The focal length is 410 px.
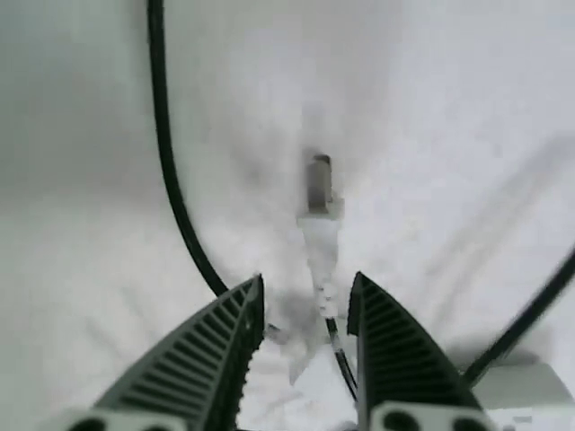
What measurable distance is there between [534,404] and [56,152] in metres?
0.200

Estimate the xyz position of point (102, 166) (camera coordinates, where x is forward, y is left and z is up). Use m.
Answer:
(0.144, 0.062, 0.016)

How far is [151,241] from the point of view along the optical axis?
0.154 meters

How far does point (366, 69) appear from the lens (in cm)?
11.4

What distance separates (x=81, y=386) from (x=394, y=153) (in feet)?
0.590

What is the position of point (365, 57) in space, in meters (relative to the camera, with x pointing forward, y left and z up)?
(0.113, -0.024, 0.042)

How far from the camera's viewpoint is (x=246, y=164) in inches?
4.96

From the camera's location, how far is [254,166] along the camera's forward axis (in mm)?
126

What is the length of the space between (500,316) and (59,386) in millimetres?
200

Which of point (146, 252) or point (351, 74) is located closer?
point (351, 74)

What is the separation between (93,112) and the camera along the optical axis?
0.445 feet

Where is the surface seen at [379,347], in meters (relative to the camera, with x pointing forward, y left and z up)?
(0.093, -0.023, -0.031)

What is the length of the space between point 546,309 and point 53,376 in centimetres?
21.3

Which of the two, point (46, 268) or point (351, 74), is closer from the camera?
point (351, 74)

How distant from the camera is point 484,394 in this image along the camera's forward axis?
0.161 m

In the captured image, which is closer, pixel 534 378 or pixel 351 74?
pixel 351 74

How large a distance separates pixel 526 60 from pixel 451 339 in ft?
0.332

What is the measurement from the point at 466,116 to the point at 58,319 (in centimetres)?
17.8

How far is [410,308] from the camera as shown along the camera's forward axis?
150 mm

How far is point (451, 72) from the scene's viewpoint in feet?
0.375

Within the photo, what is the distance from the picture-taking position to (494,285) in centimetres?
14.6
